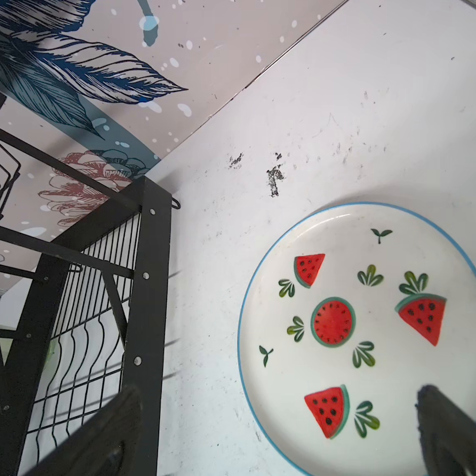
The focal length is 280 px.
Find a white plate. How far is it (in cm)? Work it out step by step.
Location: (368, 331)
Endpoints: (271, 442), (459, 247)
Apparent span = sqrt((459 - 271)^2 + (442 - 247)^2) = 271 px
Physical span: about 20.2 cm
Distance = focal length * physical span / apparent span = 280 * 20.2 / 271 = 20.9 cm
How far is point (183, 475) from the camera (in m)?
0.284
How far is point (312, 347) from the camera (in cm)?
24.7
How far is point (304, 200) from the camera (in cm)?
33.4
